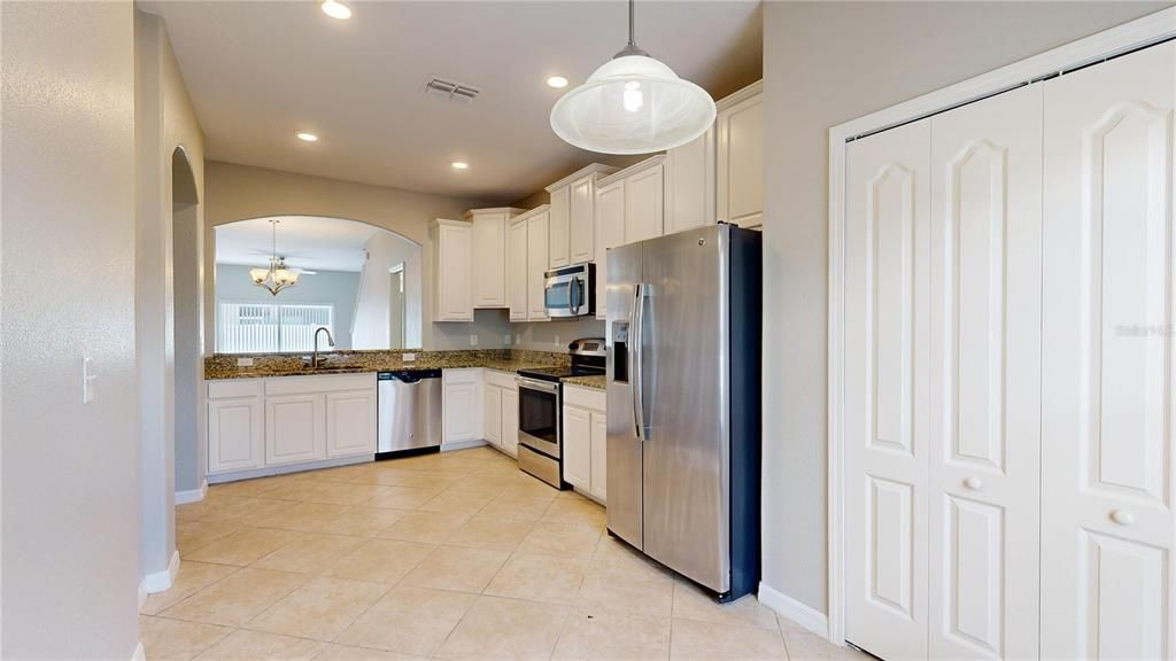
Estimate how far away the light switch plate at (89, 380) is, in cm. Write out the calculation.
Edges: (89, 357), (89, 403)
Physical size ≈ 12.3 cm
Size in the image = 403 - 357 = 46 px
Focal length ≈ 490 px
Depth = focal length · physical size / size in the image = 490 · 12.3 / 46 = 131.0 cm
